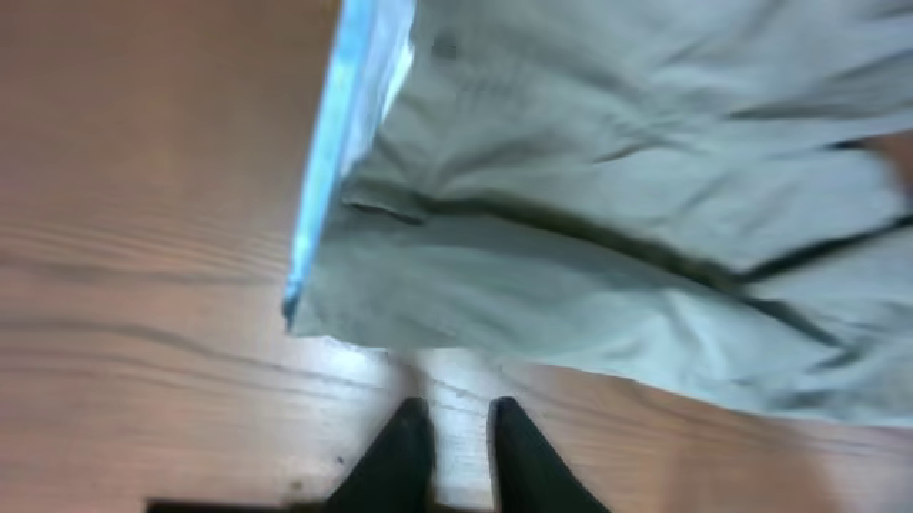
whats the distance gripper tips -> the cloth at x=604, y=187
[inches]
~10.2in.
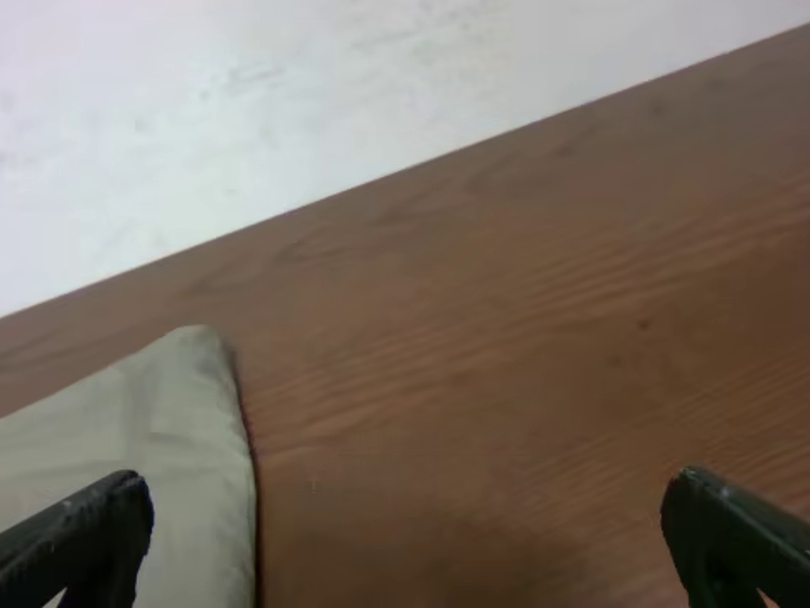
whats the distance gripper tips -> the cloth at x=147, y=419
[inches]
~11.6in.
